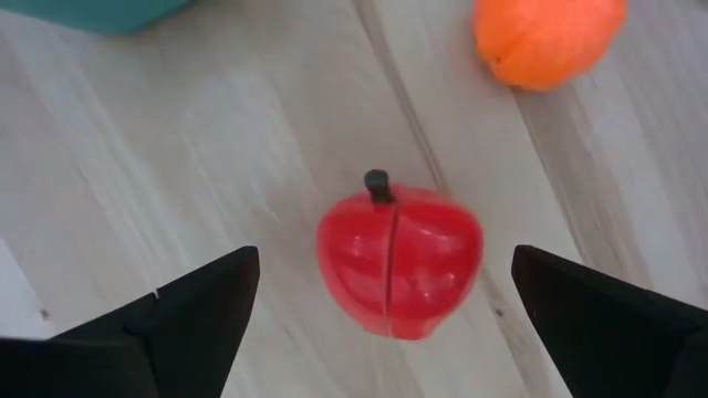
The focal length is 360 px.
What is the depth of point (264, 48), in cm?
15.3
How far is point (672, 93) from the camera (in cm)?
15.5
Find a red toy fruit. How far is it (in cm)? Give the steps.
Pixel: (399, 238)
Edges: (337, 203), (458, 304)
Size in pixels = √((458 − 337)² + (304 − 203)²) = 158 px
Real size ≈ 5.4 cm
Depth = focal length × real size ÷ size in pixels = 360 × 5.4 ÷ 158 = 12.3 cm
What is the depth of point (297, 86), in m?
0.154
